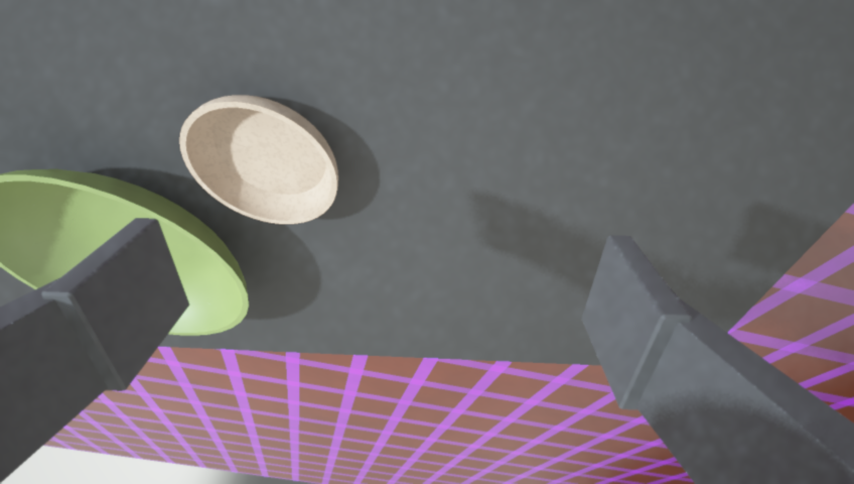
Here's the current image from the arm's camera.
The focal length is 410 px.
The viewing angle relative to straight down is 49°.
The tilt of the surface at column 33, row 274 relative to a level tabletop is 66°.
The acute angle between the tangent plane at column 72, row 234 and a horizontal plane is 24°.
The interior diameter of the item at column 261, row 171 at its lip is 5.6 centimeters.
